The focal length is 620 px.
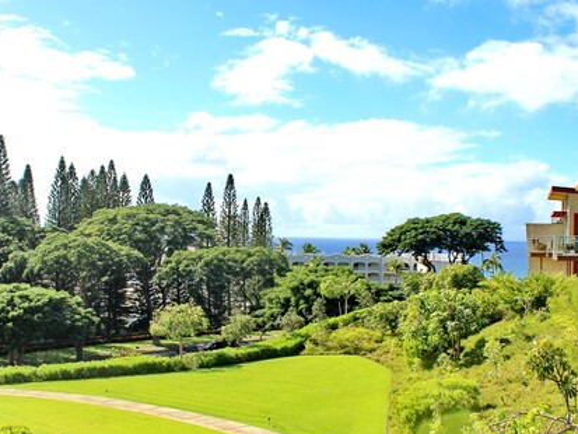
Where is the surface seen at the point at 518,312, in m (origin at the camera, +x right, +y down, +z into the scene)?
(8.69, 3.64, 23.43)

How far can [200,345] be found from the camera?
37.8m

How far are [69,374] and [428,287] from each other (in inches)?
786

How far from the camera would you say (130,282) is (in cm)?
5635

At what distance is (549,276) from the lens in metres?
23.4

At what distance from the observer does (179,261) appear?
1735 inches

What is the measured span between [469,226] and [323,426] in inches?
1592

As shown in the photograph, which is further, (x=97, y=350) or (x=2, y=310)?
(x=97, y=350)

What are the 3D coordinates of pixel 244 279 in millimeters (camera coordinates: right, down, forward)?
(-3422, 4764, 46785)

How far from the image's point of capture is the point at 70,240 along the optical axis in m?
38.7

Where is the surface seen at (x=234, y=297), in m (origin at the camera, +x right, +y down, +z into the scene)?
(-4.68, 6.90, 52.42)

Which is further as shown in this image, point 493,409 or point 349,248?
point 349,248

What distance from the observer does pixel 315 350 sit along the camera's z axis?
3258 centimetres

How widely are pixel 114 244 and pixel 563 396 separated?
111 feet

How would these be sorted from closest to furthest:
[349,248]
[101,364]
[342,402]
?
[342,402]
[101,364]
[349,248]

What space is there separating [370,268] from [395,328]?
93.7 ft

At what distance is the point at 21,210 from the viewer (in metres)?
55.5

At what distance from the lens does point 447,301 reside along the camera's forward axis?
21.6 m

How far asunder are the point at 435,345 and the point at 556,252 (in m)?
8.15

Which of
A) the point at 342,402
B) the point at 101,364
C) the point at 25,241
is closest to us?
the point at 342,402

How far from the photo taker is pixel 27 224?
44700 mm

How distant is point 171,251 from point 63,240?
12.5 meters

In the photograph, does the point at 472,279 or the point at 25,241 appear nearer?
the point at 472,279
